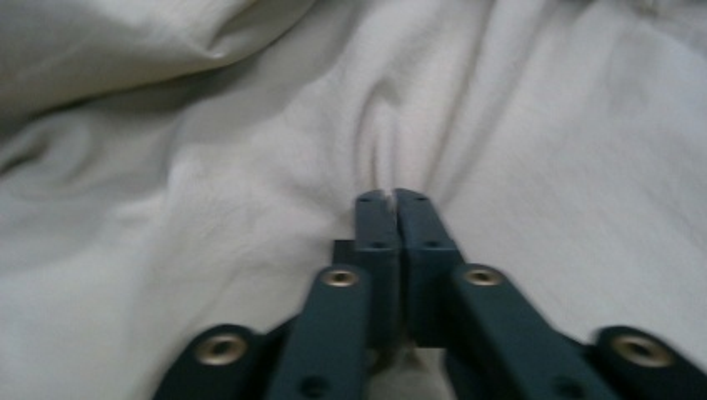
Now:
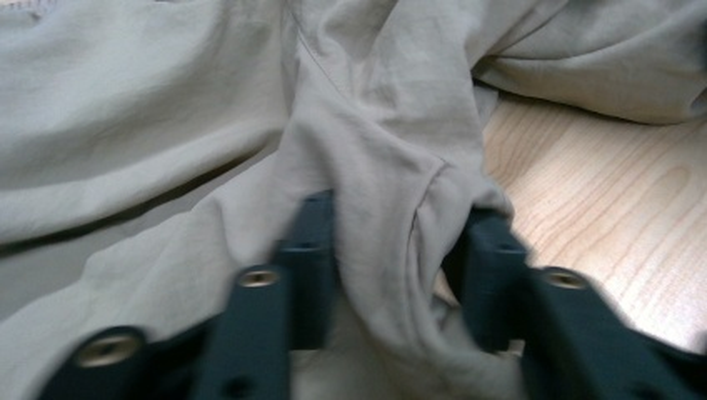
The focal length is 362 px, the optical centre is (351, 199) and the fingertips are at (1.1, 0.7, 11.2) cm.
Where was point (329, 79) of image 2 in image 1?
out of view
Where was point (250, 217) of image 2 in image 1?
[504, 74]
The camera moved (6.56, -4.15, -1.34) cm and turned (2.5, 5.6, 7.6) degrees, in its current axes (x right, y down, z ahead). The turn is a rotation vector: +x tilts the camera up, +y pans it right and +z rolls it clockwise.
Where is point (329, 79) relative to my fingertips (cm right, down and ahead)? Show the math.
In image 1: out of view, so can't triangulate
Depth by eye ~ 12.8 cm
Right of the camera = (x - centre x) * depth / focal length = (329 - 351) * 12.8 / 362 = -0.8 cm
Down from the camera = (y - centre y) * depth / focal length = (79 - 199) * 12.8 / 362 = -4.2 cm
Offset = (right, down, depth) - fingertips = (-0.8, -4.2, 12.8) - (1.1, 0.7, 11.2) = (-1.9, -4.9, 1.6) cm
Between the fingers? no
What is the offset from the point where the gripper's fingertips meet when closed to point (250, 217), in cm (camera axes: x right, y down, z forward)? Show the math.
In image 1: (504, 74)
Lens distortion: small
Corrected for the turn = (504, 74) rotated by (-2.5, -5.6, -7.6) degrees = (446, 79)
Parallax in x = 446 - 250 = 196 px
Pixels from centre = 446 - 351 = 95 px
Depth = (focal length * move right - pixels from centre * move ahead) / parallax = (362 * 6.56 - 95 * (-1.34)) / 196 = (2374.72 - (-127.3)) / 196 = 2502.02 / 196 = 12.8 cm
Right of the camera = (x - centre x) * depth / focal length = (250 - 351) * 12.8 / 362 = -3.6 cm
Down from the camera = (y - centre y) * depth / focal length = (217 - 199) * 12.8 / 362 = 0.6 cm
Offset = (right, down, depth) - fingertips = (-3.6, 0.6, 12.8) - (1.1, 0.7, 11.2) = (-4.7, -0.1, 1.6) cm
Between the fingers? maybe
